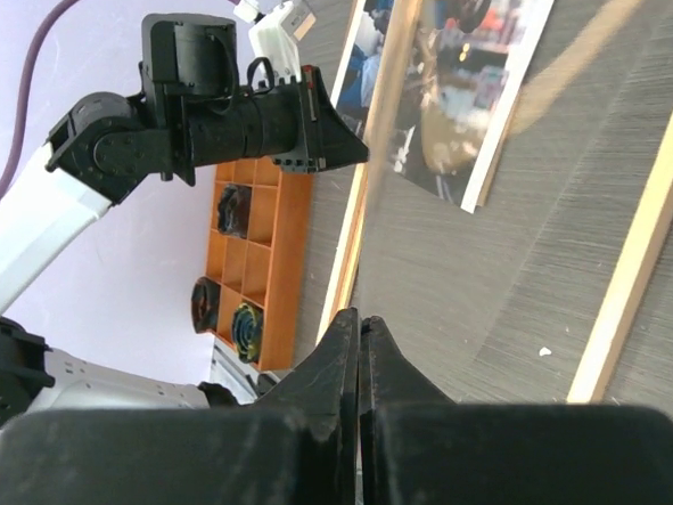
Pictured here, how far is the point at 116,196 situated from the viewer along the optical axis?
1.322ft

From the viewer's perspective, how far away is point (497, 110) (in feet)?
1.407

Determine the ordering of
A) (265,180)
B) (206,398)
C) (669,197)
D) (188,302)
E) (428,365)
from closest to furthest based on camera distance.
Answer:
(669,197)
(428,365)
(206,398)
(265,180)
(188,302)

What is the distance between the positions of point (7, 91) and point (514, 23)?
67.4 cm

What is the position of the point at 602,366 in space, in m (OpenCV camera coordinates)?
(0.192, 0.082, 0.339)

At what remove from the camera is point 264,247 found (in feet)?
2.313

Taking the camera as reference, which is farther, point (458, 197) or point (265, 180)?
point (265, 180)

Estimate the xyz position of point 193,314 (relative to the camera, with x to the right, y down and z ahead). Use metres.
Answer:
(-0.246, 0.107, 0.869)

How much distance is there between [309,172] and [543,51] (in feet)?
0.761

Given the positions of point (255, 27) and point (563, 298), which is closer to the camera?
point (563, 298)

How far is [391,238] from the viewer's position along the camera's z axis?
543 millimetres

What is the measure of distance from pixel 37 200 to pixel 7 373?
0.513 feet

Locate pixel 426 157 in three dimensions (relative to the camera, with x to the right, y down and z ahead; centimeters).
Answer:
(9.3, -9.7, 50.1)

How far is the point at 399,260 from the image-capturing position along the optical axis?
531 millimetres

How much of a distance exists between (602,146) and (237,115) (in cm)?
29.5

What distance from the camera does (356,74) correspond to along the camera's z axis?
2.006 ft

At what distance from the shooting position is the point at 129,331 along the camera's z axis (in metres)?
0.871

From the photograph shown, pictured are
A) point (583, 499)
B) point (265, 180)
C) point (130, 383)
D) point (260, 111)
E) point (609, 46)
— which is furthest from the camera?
point (265, 180)

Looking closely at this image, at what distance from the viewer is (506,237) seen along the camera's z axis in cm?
41.7

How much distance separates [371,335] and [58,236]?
36.6 centimetres

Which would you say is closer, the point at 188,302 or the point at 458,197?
the point at 458,197

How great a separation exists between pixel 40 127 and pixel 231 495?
847mm

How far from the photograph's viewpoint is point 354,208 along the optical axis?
585mm
